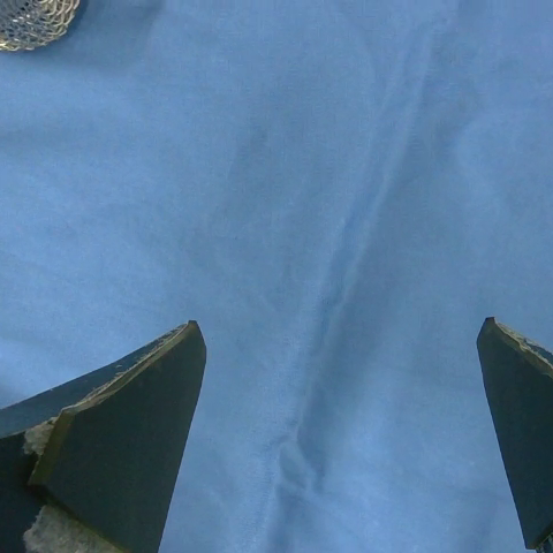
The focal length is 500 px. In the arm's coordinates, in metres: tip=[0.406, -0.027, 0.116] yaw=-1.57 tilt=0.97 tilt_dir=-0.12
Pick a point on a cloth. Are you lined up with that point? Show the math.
Cloth: at (332, 177)
Spot straight below the gripper: (305, 325)
Error right in the picture ~ 0.013 m
Error up in the picture ~ 0.076 m
Picture right, in the arm's axes = (cos(yaw), sin(yaw)) = (cos(-1.57), sin(-1.57)) = (0.001, -1.000)
Picture up, in the arm's axes = (-sin(yaw), cos(yaw)) = (1.000, 0.001)
Move = error right * picture right + error up * picture up = 0.013 * (0.001, -1.000) + 0.076 * (1.000, 0.001) = (0.076, -0.013) m
Target = tip + move = (0.406, -0.027) + (0.076, -0.013) = (0.482, -0.040) m
Length of the move = sqrt(0.076**2 + (-0.013)**2) = 0.077 m
Lined up (within 0.02 m)? 0.077 >= 0.02, so no
